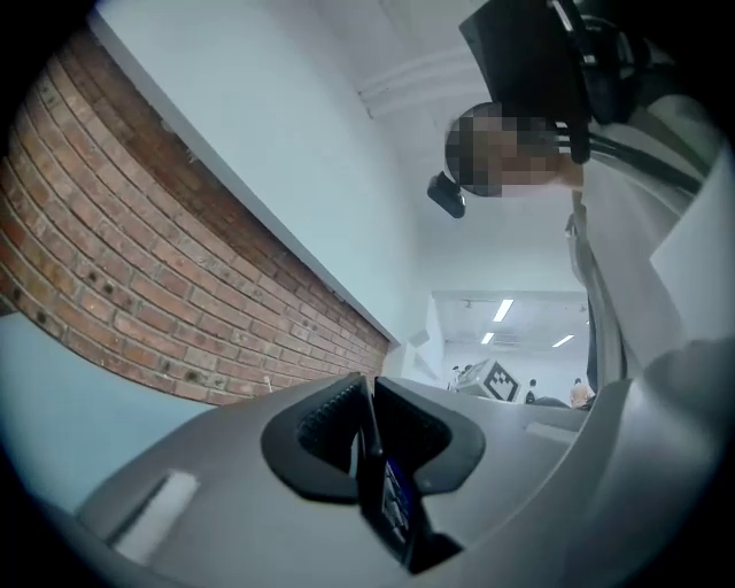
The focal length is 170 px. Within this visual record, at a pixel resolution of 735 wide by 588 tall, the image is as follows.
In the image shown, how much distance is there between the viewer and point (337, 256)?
2.670 feet

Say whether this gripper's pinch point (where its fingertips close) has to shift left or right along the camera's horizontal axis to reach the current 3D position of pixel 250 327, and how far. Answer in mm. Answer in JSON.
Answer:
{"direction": "left", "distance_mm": 452}

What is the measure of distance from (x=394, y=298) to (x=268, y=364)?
1.073 metres

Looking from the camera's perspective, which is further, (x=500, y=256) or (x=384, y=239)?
(x=500, y=256)

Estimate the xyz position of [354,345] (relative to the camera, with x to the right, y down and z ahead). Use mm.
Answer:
(-95, 382, 1208)

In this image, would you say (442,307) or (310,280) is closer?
(310,280)

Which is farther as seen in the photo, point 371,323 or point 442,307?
point 442,307

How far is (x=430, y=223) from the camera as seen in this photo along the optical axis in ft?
7.202

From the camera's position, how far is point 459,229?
2.096 m

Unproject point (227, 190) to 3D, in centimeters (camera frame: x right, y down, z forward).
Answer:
(-49.8, -36.4, 46.7)

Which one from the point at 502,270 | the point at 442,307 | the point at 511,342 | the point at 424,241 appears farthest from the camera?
the point at 511,342

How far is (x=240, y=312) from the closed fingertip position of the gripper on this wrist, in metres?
0.643

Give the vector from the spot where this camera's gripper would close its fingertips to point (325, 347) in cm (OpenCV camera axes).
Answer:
(-24.8, 26.4, 84.0)

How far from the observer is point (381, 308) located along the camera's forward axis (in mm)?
1256

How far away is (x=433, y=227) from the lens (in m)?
2.241

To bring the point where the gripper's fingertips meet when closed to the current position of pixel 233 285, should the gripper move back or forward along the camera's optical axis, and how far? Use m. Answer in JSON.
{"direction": "forward", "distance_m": 0.416}

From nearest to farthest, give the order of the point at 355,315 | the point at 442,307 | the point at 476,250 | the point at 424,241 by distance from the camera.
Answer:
the point at 355,315 < the point at 476,250 < the point at 424,241 < the point at 442,307

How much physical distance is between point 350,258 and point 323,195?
1.127 ft

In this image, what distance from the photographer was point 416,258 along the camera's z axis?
2034mm

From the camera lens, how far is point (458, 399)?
0.227ft

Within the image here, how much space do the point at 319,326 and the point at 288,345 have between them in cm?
21.1

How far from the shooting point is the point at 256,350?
598 millimetres

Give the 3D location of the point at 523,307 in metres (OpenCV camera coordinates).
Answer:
(3.172, 0.315, 2.843)

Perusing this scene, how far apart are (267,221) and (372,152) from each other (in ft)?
3.423

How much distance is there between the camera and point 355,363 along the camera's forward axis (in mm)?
1220

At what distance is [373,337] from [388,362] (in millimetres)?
384

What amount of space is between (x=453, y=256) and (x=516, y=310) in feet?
7.815
